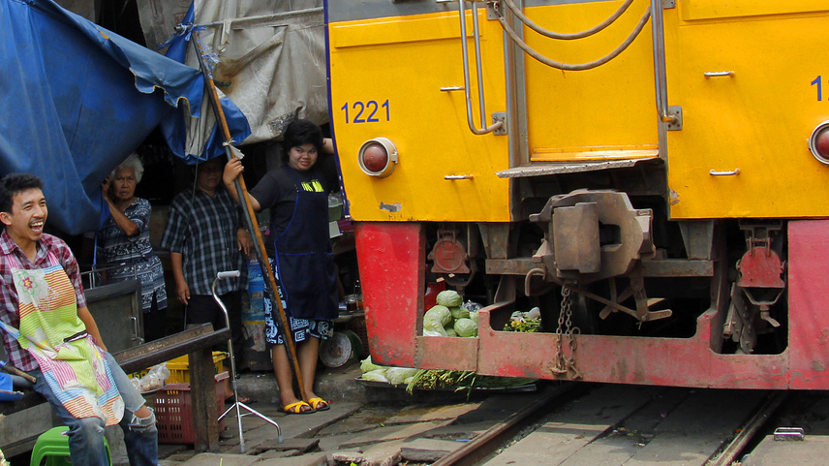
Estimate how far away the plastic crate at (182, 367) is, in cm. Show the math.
Edge pixels: (166, 367), (228, 358)
True size ≈ 37.8 cm
Apparent size = √((228 - 166)² + (367 - 358)²) = 63 px
Focal length ≈ 1140 px
Depth = focal length · true size / apparent size = 1140 · 37.8 / 63 = 684.0 cm
